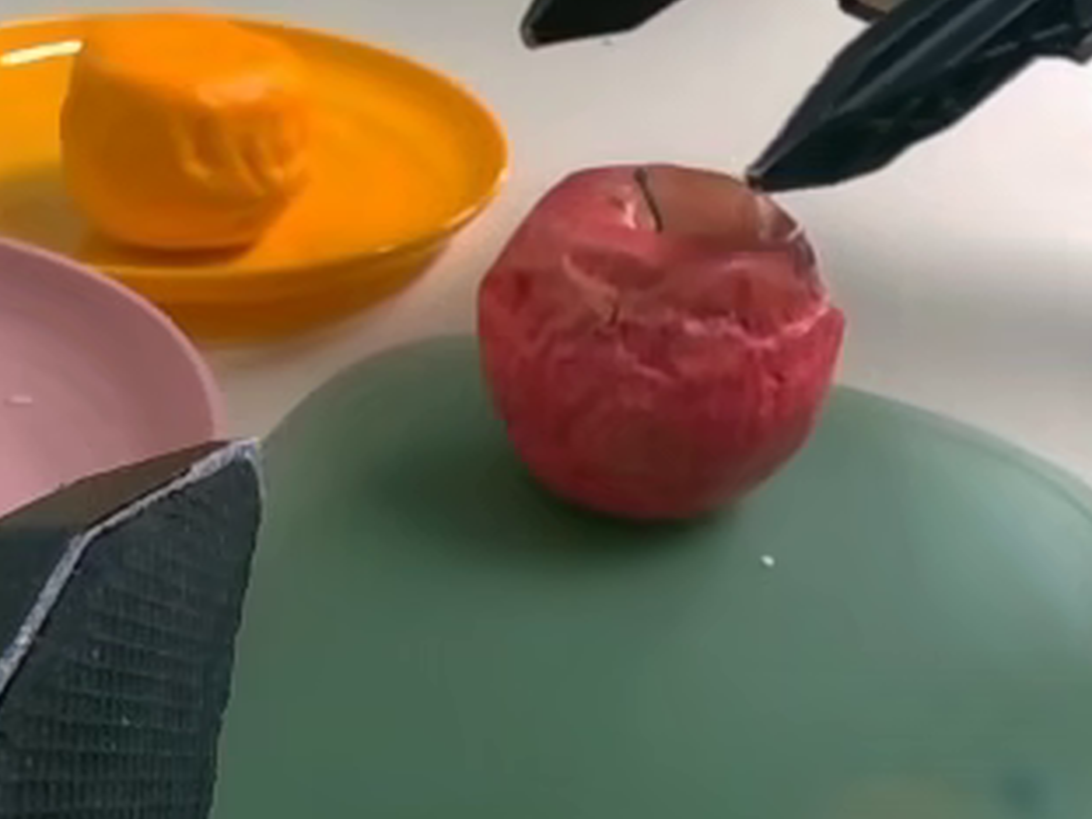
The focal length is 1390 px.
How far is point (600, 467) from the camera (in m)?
0.28
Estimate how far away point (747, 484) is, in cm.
29.3
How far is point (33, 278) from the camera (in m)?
0.32
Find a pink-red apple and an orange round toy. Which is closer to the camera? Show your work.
Pink-red apple: at (663, 330), depth ≈ 27.0 cm
Orange round toy: at (187, 103), depth ≈ 34.9 cm
Depths: 27.0 < 34.9
Closer: pink-red apple
